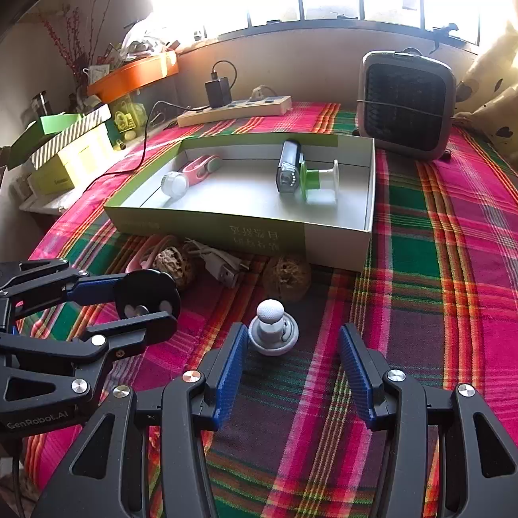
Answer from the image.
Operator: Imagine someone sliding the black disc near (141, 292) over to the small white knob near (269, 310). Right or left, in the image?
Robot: right
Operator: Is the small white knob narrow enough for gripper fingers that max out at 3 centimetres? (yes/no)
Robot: yes
